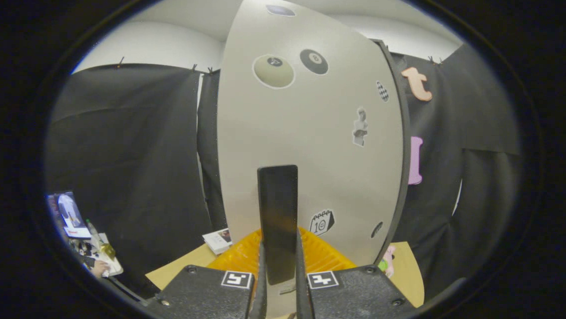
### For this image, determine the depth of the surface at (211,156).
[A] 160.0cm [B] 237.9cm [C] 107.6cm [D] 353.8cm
C

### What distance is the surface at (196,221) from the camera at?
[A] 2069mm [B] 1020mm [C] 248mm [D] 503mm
B

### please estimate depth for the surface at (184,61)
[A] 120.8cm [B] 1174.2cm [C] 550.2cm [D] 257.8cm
A

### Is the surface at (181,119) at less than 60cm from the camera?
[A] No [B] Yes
A

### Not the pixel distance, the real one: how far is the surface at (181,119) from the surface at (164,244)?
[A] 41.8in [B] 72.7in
A

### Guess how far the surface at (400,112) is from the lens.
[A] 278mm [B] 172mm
A

